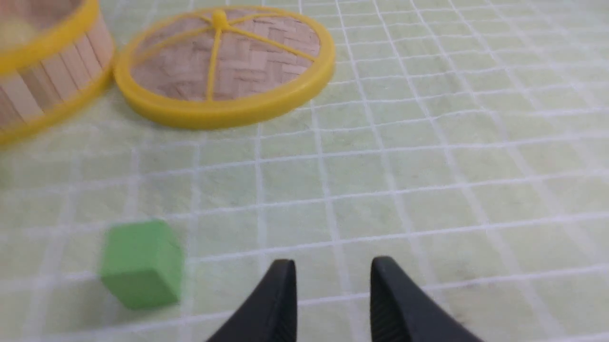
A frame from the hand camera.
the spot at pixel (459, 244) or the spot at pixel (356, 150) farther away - the spot at pixel (356, 150)
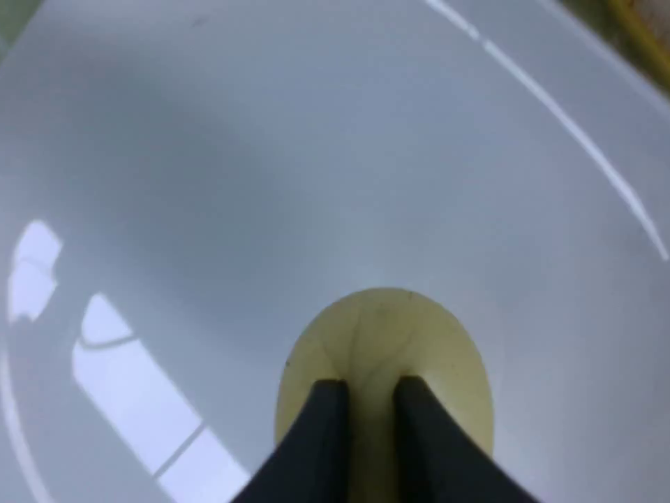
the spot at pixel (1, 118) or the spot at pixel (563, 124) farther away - the spot at pixel (1, 118)
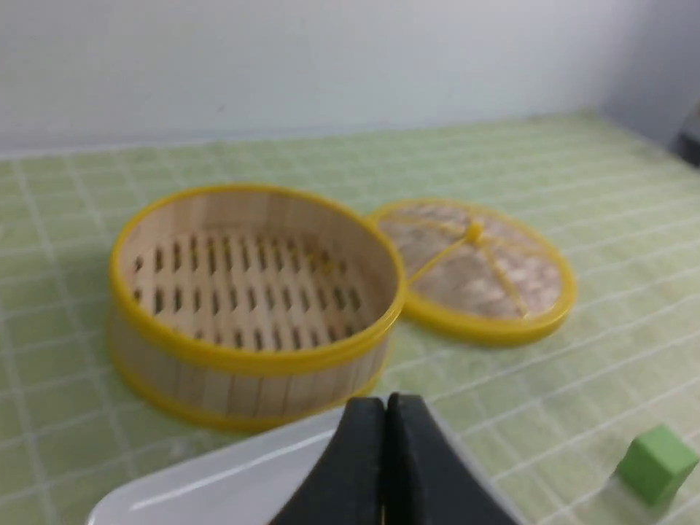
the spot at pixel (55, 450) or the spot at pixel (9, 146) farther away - the spot at pixel (9, 146)
